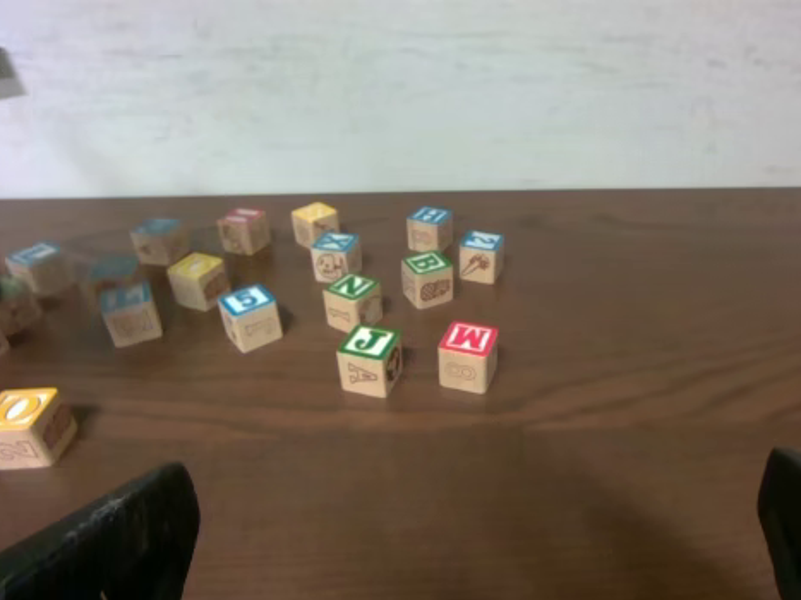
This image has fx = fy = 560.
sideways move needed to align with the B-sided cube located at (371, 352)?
left 2.3 in
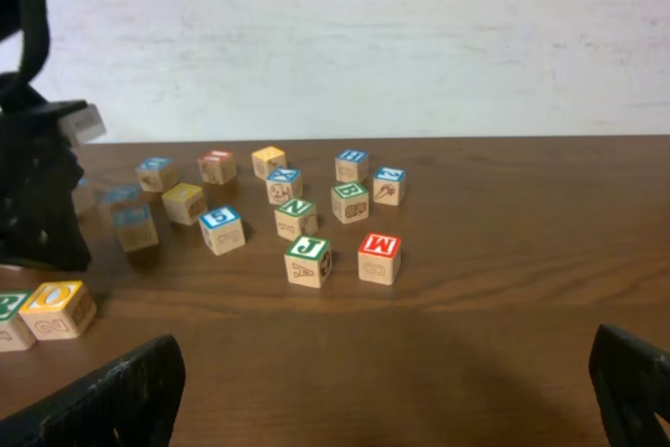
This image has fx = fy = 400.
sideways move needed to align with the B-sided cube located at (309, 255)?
left 2.2 in
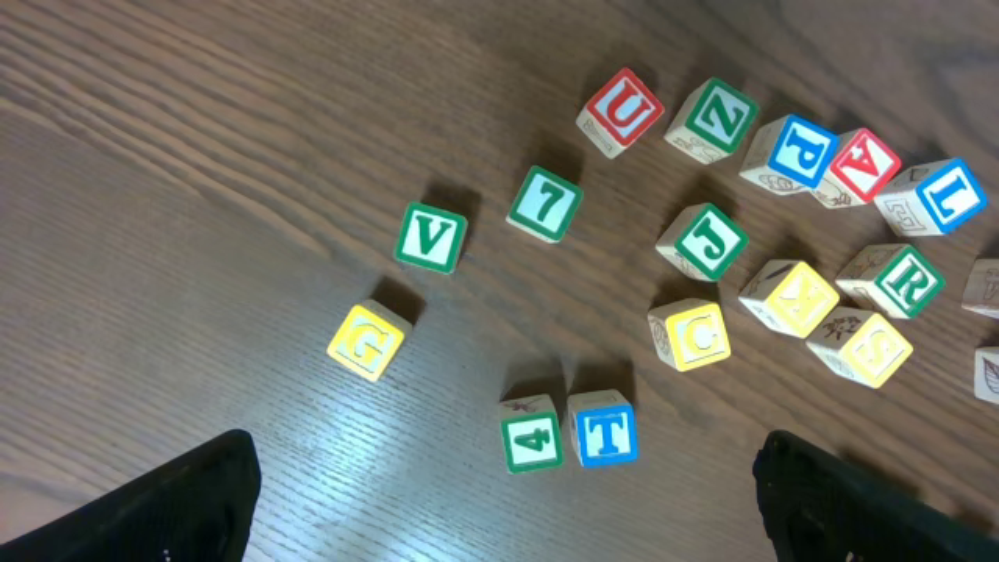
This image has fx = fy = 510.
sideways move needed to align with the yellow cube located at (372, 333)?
left 2.6 in
